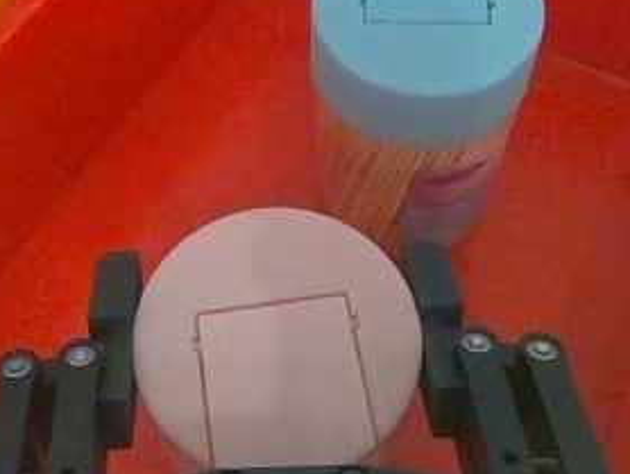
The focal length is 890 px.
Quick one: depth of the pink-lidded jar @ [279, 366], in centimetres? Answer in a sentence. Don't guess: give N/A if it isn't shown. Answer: The depth of the pink-lidded jar @ [279, 366] is 15.1 cm.
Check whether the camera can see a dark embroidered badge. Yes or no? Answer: no
